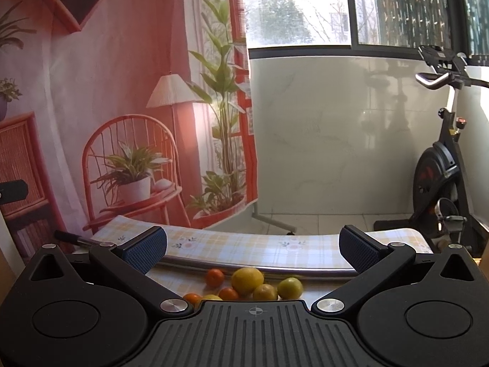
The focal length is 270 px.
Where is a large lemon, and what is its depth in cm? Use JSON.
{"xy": [246, 278], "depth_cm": 46.7}
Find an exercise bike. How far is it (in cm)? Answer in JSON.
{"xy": [442, 216], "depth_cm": 71.8}
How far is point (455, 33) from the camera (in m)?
1.18
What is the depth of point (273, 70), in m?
1.43
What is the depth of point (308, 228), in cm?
153.5
